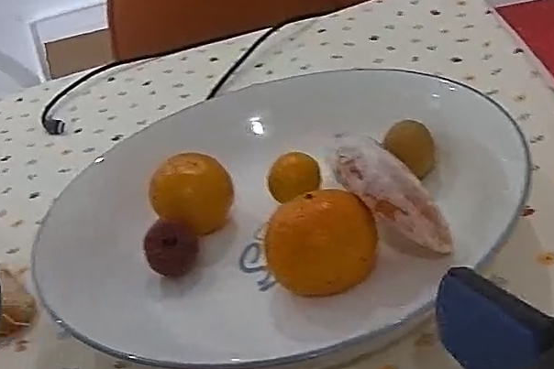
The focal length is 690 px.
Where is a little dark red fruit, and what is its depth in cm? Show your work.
Location: (171, 249)
Opposite edges: (143, 243), (197, 257)
Span in pixels = sqrt((197 - 143)**2 + (257 - 243)**2) = 56 px
Real span ~ 2.4 cm
Depth = focal length * real span / span in pixels = 690 * 2.4 / 56 = 29.6 cm
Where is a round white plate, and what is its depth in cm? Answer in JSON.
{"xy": [490, 144], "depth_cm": 26.6}
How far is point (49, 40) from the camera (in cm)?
181.2
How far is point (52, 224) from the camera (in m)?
0.295
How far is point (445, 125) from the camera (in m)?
0.298
